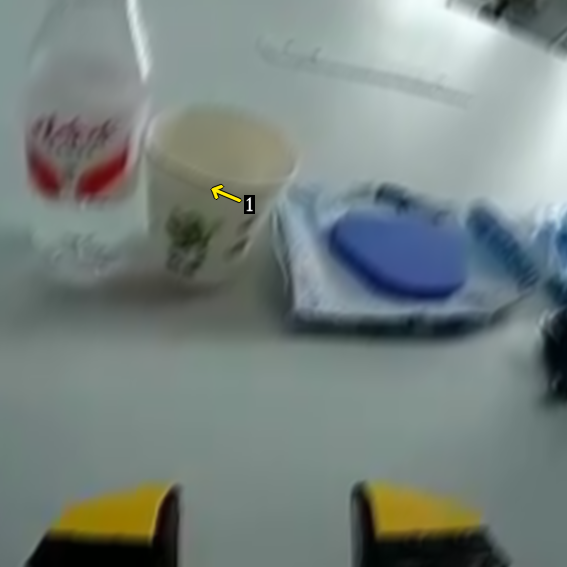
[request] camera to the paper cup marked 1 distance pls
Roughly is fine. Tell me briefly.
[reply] Maybe 217 mm.
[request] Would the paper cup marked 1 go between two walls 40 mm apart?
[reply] No.
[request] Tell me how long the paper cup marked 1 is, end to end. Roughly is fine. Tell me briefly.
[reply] Somewhere around 95 mm.
